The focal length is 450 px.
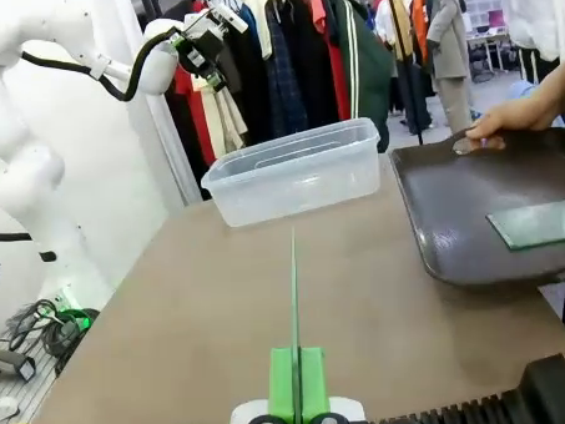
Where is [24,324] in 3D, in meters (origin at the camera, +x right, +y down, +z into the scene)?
(-0.632, 0.263, 0.947)

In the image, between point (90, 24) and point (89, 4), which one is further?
point (89, 4)

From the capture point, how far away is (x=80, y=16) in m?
0.846

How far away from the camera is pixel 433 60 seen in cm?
307.1

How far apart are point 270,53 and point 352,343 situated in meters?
1.654

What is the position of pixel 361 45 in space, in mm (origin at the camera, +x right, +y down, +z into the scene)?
(325, -704, 1789)

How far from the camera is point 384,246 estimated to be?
1.977 ft

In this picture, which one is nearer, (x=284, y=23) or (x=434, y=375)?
(x=434, y=375)

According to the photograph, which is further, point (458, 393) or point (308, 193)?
point (308, 193)

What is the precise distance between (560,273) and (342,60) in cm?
170.9

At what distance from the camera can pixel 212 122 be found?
80.93 inches

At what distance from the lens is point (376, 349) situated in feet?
1.348

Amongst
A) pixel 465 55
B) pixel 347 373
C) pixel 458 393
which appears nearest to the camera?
pixel 458 393

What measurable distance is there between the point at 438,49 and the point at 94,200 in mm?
2532

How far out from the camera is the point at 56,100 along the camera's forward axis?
6.159 ft

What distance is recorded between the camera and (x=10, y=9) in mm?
780

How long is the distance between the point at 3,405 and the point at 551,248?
0.897 meters

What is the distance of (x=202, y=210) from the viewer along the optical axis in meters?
1.011

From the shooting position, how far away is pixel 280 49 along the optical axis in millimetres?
1859

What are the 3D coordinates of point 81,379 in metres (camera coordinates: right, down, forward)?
(-0.253, 0.205, 0.497)

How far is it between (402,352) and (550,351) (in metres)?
0.139

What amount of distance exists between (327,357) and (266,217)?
1.400 feet

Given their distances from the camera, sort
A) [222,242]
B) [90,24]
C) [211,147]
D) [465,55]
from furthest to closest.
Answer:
1. [465,55]
2. [211,147]
3. [90,24]
4. [222,242]
